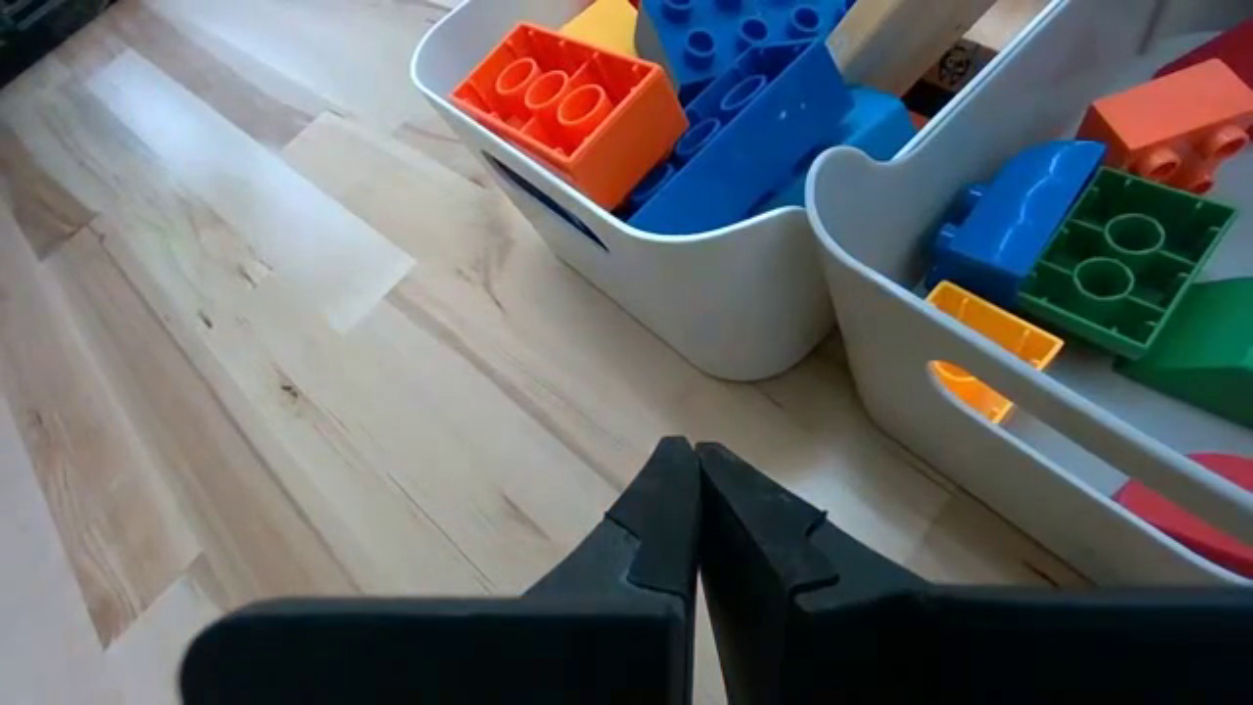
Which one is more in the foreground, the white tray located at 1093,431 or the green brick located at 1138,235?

The white tray.

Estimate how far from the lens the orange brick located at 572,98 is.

154 millimeters.

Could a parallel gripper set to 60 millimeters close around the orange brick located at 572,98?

Yes.

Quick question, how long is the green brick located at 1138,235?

46 millimeters.

